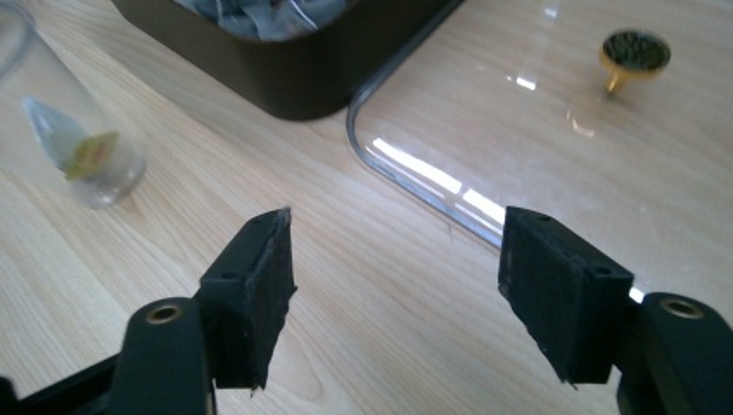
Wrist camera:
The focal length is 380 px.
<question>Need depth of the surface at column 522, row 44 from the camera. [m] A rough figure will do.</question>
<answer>0.25 m</answer>
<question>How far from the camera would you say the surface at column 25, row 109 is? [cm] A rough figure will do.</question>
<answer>17 cm</answer>
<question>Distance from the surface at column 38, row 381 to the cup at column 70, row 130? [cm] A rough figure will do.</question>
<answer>13 cm</answer>
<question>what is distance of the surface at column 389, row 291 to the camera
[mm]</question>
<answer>186 mm</answer>
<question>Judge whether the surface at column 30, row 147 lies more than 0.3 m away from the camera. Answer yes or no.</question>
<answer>no</answer>
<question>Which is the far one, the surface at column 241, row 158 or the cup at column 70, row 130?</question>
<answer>the surface at column 241, row 158</answer>
